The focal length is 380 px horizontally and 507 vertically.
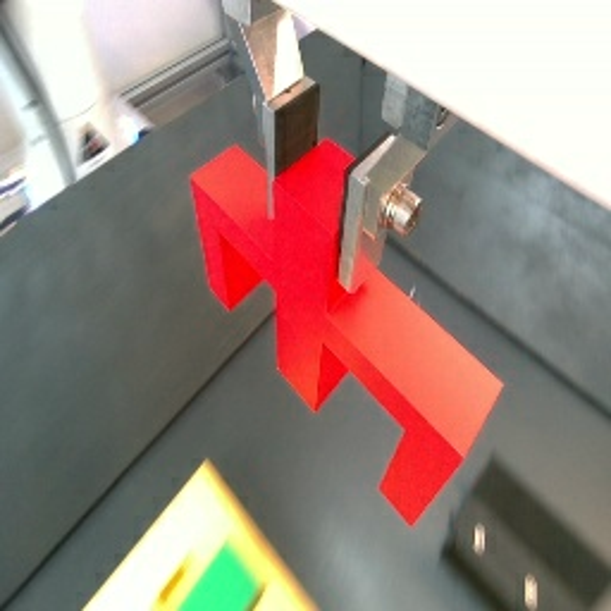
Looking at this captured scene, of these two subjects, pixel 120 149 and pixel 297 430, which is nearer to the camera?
pixel 297 430

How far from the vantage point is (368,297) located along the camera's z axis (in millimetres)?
162

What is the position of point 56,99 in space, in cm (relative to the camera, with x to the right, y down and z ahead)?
(-27.4, -17.8, 41.9)

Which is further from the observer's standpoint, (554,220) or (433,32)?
(554,220)

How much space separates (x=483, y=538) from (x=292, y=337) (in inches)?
11.50

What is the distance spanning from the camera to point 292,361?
20.1 centimetres

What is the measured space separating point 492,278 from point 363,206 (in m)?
0.431

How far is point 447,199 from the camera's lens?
0.510 meters

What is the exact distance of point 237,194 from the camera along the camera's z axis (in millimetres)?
192

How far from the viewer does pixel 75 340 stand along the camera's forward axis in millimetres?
359

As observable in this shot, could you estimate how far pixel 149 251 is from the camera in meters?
0.398

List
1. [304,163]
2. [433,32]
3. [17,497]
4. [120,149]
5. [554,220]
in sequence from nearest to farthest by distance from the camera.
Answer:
[433,32] < [304,163] < [17,497] < [554,220] < [120,149]

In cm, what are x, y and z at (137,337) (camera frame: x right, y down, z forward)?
(-16.9, 2.3, 39.2)

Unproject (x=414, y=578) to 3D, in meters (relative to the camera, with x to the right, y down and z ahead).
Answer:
(0.109, 0.191, 0.349)

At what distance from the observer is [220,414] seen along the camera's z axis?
0.426m

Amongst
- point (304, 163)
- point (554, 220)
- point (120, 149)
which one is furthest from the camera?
point (120, 149)

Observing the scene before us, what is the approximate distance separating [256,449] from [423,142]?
0.349 metres

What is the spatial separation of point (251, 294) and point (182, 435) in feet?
0.485

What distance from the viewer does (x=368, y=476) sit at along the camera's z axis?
15.53 inches

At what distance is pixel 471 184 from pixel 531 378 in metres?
0.200

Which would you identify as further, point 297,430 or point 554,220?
point 554,220

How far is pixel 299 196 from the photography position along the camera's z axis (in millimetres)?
139

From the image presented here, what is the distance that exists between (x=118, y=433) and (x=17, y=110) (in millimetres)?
296
